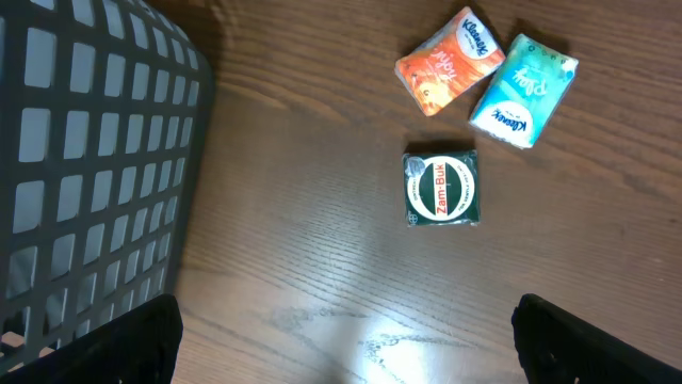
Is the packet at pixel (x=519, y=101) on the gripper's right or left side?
right

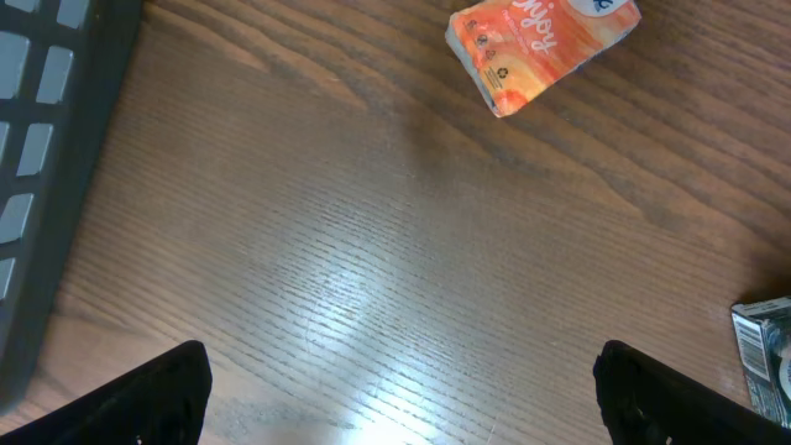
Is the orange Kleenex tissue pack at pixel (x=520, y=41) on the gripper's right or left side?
right

